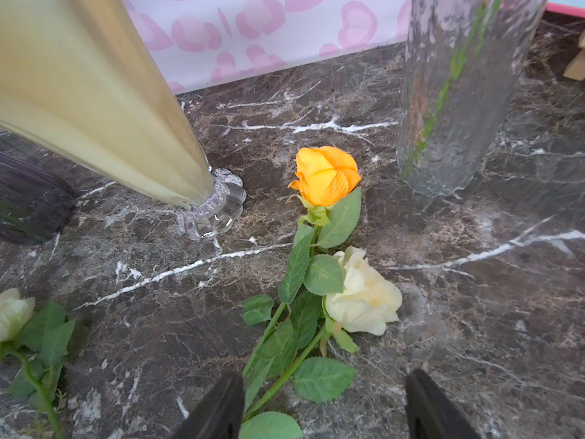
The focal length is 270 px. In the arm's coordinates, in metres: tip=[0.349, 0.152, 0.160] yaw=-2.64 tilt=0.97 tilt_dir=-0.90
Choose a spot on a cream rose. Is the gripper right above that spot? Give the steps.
Cream rose: at (365, 294)
Going straight down, the gripper lands at: (363, 386)
Error right in the picture ≈ 0.011 m
Error up in the picture ≈ 0.059 m
Picture right, in the arm's axes = (cos(yaw), sin(yaw)) = (cos(-2.64), sin(-2.64)) = (-0.877, -0.481)
Picture up, in the arm's axes = (-sin(yaw), cos(yaw)) = (0.481, -0.877)
Move = error right × picture right + error up × picture up = 0.011 × (-0.877, -0.481) + 0.059 × (0.481, -0.877) = (0.019, -0.057) m
Goal = tip + move = (0.349, 0.152) + (0.019, -0.057) = (0.368, 0.095) m
Distance to move = √(0.019² + (-0.057)²) = 0.060 m
Lined up (within 0.02 m)? 0.060 ≥ 0.02, so no
